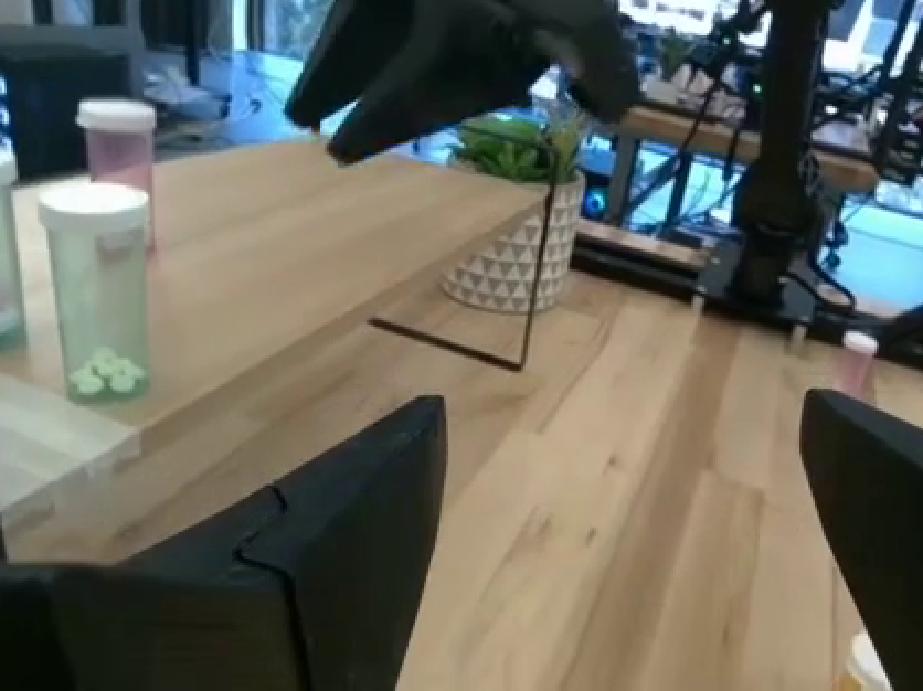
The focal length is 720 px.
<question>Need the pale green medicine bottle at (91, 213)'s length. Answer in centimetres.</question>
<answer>6.5 cm</answer>
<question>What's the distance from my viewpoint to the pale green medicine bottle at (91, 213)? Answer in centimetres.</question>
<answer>19.1 cm</answer>
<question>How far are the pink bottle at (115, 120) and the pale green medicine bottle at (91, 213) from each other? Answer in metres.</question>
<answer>0.119 m</answer>
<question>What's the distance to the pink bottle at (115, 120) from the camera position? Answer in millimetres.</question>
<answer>286 mm</answer>
